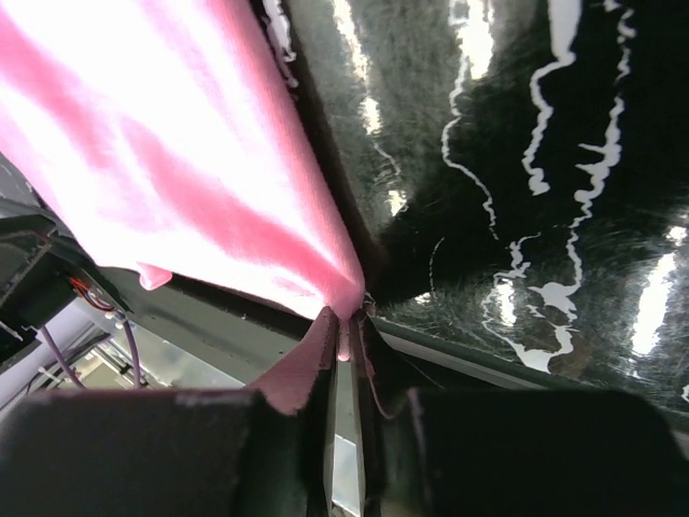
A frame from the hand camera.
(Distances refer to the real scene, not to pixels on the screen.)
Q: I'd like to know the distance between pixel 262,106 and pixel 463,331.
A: 8.5 cm
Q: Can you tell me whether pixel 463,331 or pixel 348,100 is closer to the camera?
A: pixel 348,100
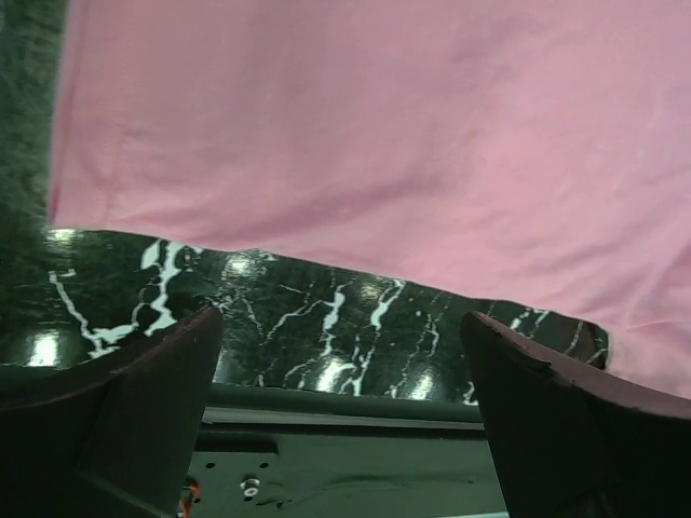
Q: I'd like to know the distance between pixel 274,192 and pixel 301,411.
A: 17.6 cm
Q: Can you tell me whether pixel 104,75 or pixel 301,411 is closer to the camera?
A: pixel 104,75
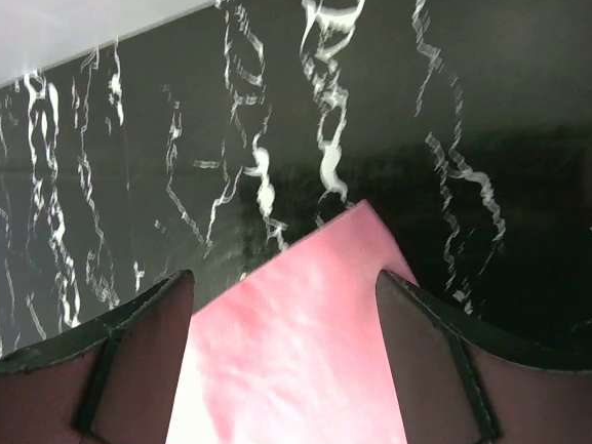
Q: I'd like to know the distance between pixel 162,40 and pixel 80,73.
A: 7.1 cm
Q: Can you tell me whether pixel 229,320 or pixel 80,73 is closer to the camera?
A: pixel 229,320
